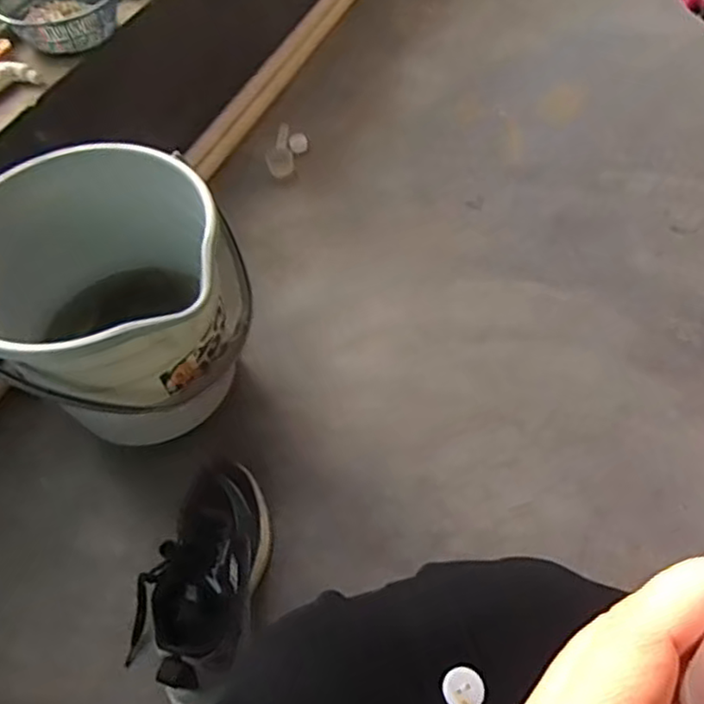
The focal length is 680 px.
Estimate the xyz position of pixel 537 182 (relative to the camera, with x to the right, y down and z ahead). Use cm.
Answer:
(30.3, -27.7, 109.6)

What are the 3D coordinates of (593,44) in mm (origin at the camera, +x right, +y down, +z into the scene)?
(471, -600, 1300)

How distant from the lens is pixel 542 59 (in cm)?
129.4

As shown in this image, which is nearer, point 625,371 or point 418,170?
point 625,371

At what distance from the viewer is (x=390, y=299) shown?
0.981 m

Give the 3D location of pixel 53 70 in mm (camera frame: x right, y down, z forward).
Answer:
(-390, -369, 897)

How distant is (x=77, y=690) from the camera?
71.7 centimetres

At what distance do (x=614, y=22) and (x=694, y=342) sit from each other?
749mm

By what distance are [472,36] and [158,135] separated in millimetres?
689

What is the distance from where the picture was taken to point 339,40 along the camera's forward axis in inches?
51.45

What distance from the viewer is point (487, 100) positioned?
1.232m

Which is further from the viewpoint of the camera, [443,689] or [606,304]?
[606,304]

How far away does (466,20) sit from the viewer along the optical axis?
1.371m

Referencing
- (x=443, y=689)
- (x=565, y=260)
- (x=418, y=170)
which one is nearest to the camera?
(x=443, y=689)

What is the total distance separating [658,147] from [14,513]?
3.722ft

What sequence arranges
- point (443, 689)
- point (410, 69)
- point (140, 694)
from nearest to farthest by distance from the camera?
point (443, 689) < point (140, 694) < point (410, 69)

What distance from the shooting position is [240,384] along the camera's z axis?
95.0 cm

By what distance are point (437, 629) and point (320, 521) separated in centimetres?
46.6

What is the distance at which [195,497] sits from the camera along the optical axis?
77.3cm

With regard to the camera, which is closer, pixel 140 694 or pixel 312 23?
pixel 140 694

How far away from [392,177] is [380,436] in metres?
0.472

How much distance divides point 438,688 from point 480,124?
3.395 ft

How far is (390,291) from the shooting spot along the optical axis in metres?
0.987
